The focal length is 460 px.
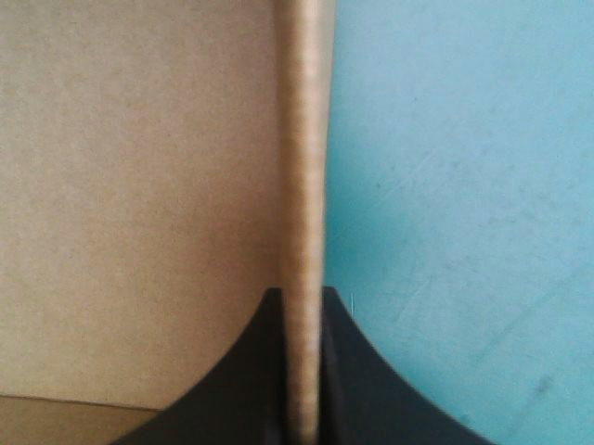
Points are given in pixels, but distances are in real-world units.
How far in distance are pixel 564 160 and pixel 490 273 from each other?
58mm

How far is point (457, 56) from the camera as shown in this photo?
194 mm

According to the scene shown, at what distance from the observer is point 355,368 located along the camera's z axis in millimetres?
81

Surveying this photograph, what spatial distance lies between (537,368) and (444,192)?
0.305 ft

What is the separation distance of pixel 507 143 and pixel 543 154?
0.02 metres

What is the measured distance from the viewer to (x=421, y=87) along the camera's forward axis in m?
0.20

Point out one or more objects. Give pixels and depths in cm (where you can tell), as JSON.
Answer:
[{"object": "box", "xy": [140, 185]}, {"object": "tabletop", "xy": [464, 185], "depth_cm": 20.2}]

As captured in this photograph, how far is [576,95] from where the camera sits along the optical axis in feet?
0.64

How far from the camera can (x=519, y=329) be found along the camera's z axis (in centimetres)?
21.0

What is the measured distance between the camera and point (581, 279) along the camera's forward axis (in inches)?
8.10

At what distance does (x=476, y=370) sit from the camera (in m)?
0.21

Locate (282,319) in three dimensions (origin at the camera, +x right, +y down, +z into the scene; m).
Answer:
(-0.003, 0.026, 0.100)

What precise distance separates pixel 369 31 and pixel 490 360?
15.8 cm

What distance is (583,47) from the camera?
190mm

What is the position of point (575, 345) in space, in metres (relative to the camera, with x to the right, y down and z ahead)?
(0.127, 0.066, 0.210)
